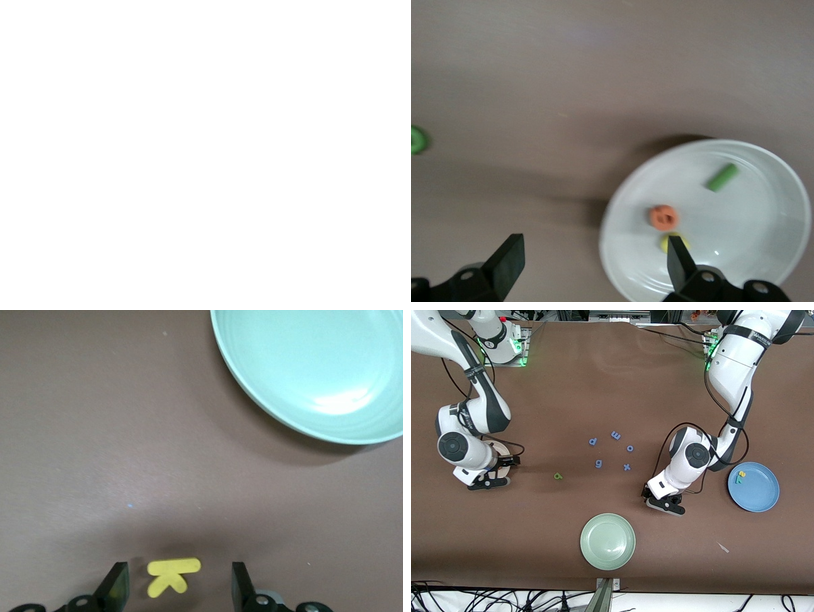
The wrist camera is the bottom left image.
**Question:** Measure the sideways offset of the pale green plate @ [248, 351] from the jaws. (in inches)
**Answer:** 2.0 inches to the right

**Question:** how far do the fingers have to go forward to get to the pale green plate @ [248, 351]
(in inches)
**Answer:** 2.2 inches

**Question:** Looking through the wrist camera, do I go up or down to face the pale green plate @ [248, 351] head-on?
**Answer:** up

